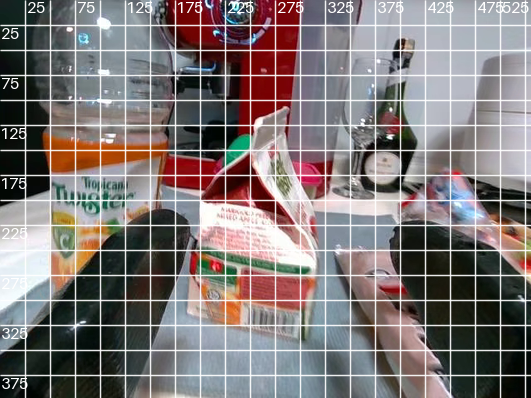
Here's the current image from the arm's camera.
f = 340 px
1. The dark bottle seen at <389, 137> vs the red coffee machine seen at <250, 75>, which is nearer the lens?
The red coffee machine is nearer.
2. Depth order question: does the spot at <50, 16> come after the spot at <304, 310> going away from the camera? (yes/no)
no
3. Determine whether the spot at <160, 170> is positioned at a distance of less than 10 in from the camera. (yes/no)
yes
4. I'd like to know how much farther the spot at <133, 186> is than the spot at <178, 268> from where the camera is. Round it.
Depth difference is 2 in.
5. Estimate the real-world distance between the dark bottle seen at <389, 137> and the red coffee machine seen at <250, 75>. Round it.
That's roughly 9 in.
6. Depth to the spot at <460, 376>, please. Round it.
It's roughly 3 in from the lens.
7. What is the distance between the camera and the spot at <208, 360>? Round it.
Approximately 6 in.
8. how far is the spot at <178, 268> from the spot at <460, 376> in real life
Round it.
About 3 in apart.
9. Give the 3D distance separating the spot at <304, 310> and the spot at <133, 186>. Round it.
4 in
